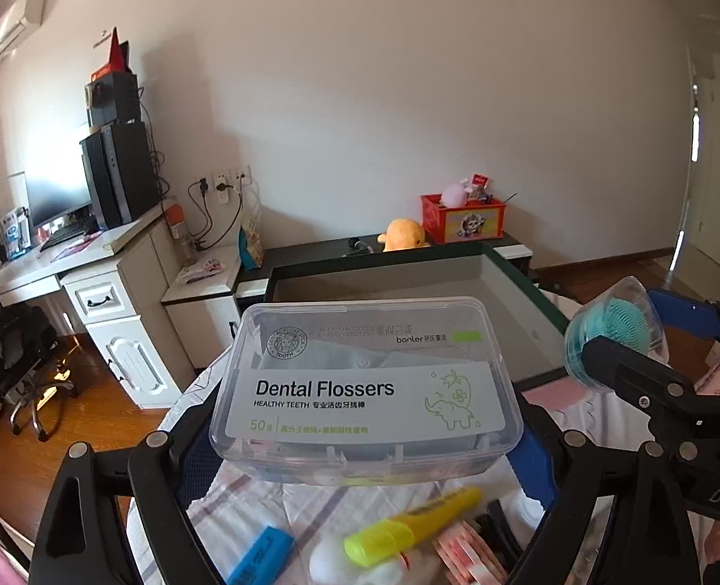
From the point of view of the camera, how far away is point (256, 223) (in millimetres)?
1299

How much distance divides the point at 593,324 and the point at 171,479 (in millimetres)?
174

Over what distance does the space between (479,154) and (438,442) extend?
1.53 meters

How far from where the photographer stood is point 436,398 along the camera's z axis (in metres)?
0.08

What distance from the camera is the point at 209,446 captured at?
79 millimetres

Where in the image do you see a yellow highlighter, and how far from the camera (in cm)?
[412,528], 13.4 cm

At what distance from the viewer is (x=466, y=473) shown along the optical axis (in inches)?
3.49

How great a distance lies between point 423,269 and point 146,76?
1.44 m

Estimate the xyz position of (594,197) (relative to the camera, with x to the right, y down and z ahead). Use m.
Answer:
(1.490, -0.593, 1.525)

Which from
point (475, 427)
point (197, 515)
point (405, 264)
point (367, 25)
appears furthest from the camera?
point (367, 25)

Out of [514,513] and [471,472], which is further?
[514,513]

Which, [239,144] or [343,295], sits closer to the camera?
[343,295]

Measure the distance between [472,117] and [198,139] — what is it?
3.987 feet

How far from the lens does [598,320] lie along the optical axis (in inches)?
4.63

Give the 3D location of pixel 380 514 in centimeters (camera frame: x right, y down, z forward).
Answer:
(1.4, 15.4, 18.0)

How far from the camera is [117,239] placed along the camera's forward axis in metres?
0.76

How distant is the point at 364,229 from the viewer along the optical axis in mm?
1419

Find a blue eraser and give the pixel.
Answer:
(261, 564)

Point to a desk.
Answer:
(89, 252)

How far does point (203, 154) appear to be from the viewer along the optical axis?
1.13 meters
